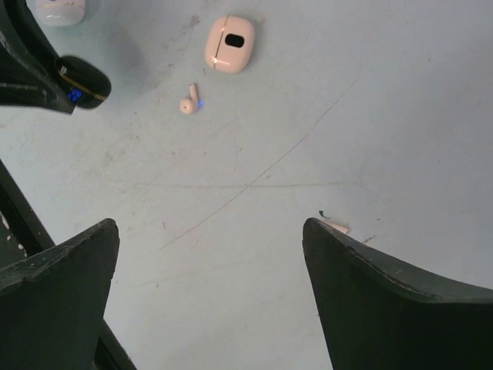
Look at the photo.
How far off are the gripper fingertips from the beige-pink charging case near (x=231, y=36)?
0.234 m
